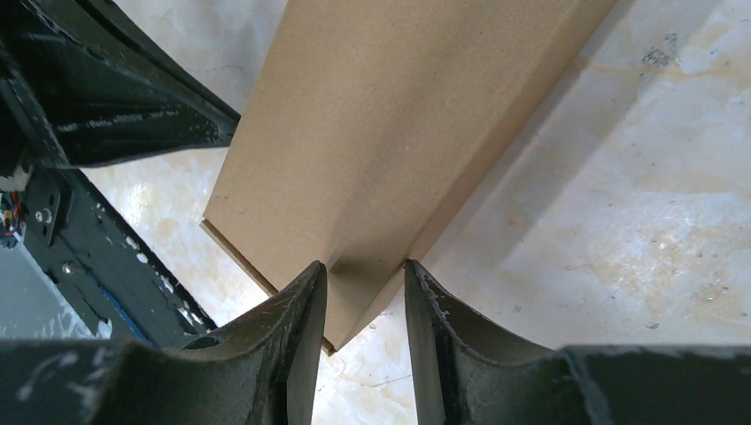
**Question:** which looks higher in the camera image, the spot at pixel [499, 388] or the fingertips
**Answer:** the fingertips

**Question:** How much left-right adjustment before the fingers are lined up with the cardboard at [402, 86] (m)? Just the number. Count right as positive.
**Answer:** 0.013

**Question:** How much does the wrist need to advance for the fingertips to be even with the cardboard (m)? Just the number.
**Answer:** 0.033

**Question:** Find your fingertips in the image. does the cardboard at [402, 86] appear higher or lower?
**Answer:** higher

